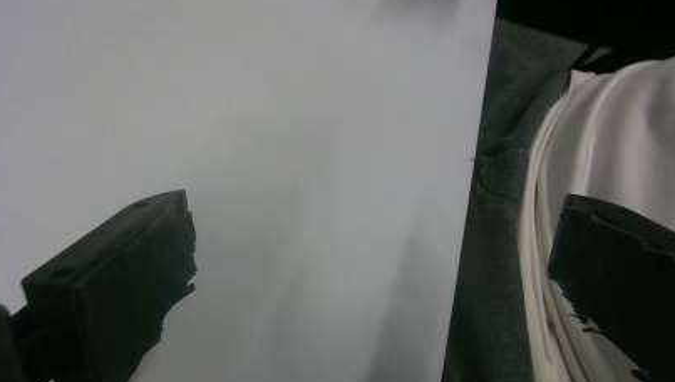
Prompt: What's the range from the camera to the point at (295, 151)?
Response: about 181 mm

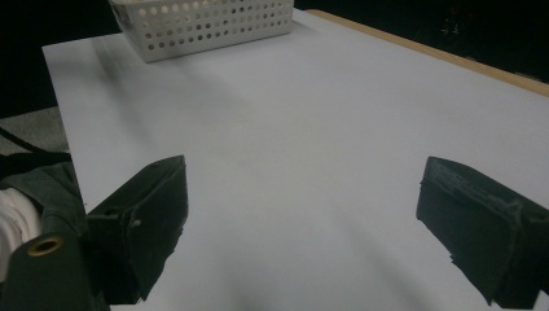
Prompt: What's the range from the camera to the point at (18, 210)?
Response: about 248 mm

